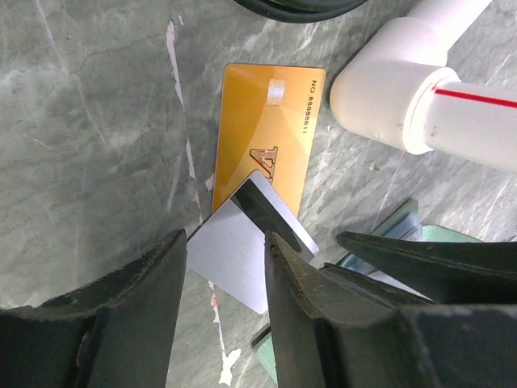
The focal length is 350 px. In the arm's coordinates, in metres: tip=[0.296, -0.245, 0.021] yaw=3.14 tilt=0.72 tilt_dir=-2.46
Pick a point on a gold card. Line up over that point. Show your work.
Gold card: at (270, 93)
Where the gripper would land: (209, 225)
Gap right in the image ≈ 0.029 m
Gap up in the image ≈ 0.055 m
Image right, in the arm's axes = (cos(yaw), sin(yaw)) = (cos(3.14), sin(3.14)) = (-1.000, 0.002)
Image up, in the arm's axes = (-sin(yaw), cos(yaw)) = (-0.002, -1.000)
Move = gap right × image right + gap up × image up = 0.029 × (-1.000, 0.002) + 0.055 × (-0.002, -1.000) = (-0.029, -0.055) m
New position = tip + move = (0.296, -0.245) + (-0.029, -0.055) = (0.267, -0.300) m
Distance to move = √((-0.029)² + (-0.055)²) = 0.062 m
Already lined up (within 0.02 m)? 0.062 ≥ 0.02, so no
